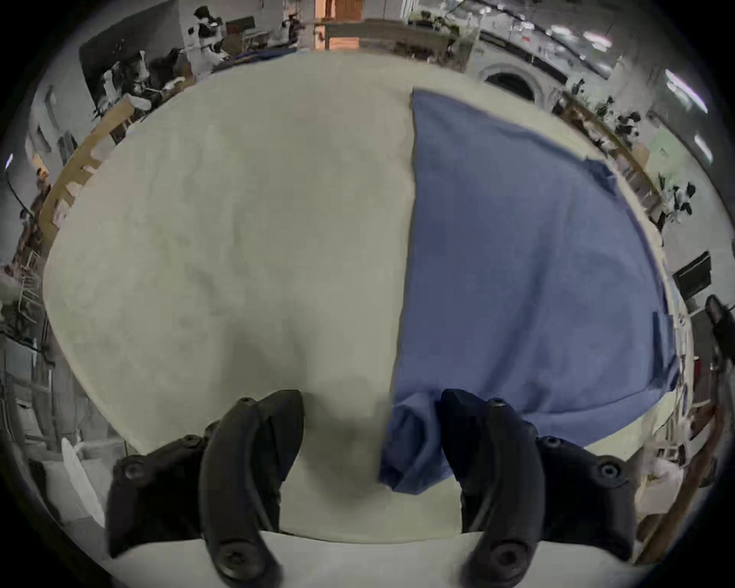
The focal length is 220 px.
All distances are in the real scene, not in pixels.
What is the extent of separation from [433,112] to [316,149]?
0.191 metres

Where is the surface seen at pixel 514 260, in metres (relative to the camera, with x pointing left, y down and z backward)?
(-0.122, -0.028, -0.154)

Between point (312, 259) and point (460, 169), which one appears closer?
point (312, 259)

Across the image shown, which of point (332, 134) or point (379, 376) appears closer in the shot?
point (379, 376)

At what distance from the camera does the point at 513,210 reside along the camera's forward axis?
6.62 inches

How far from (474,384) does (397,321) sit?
7.5 centimetres

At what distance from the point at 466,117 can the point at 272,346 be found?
372 mm

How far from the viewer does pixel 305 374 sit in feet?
0.383

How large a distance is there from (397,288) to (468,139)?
22.5 centimetres

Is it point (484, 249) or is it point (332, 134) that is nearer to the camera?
point (484, 249)

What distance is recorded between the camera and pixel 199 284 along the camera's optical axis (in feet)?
0.395

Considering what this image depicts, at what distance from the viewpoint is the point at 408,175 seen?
167mm

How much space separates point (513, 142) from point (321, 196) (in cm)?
30.7

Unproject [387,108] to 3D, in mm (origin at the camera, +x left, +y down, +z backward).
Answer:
(-27, -247, -219)

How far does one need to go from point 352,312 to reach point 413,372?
5.4 cm

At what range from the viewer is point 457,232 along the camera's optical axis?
0.153m

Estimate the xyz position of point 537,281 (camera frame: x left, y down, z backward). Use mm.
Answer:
(-145, -11, -151)

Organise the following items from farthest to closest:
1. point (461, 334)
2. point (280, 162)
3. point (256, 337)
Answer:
1. point (280, 162)
2. point (461, 334)
3. point (256, 337)

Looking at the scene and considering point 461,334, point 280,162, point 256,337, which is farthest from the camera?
point 280,162

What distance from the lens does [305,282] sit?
0.129 m

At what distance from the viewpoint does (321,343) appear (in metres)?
0.122

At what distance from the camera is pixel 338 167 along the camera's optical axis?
0.534 feet

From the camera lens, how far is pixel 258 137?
17.6cm
